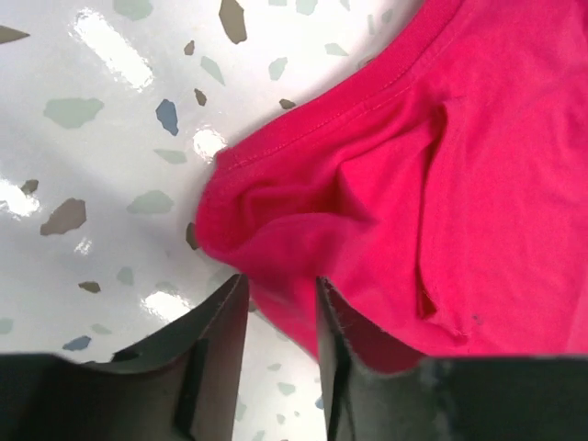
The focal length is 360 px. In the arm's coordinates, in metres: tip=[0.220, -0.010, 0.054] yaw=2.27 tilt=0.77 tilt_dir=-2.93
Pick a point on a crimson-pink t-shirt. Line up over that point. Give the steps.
Crimson-pink t-shirt: at (425, 186)
Going straight down, the gripper lands at: (256, 263)
Gap right in the image ≈ 0.114 m
Gap up in the image ≈ 0.035 m
Image right, in the arm's axes = (cos(yaw), sin(yaw)) = (cos(2.27), sin(2.27)) = (-0.644, 0.765)
Image up, in the arm's axes = (-sin(yaw), cos(yaw)) = (-0.765, -0.644)
Move = gap right · image right + gap up · image up = 0.114 · (-0.644, 0.765) + 0.035 · (-0.765, -0.644) = (-0.100, 0.065) m
Goal = tip + move = (0.220, -0.010) + (-0.100, 0.065) = (0.120, 0.055) m
Distance to move = √((-0.100)² + 0.065²) = 0.119 m
Lined up before moving (within 0.02 m)? 0.119 ≥ 0.02, so no
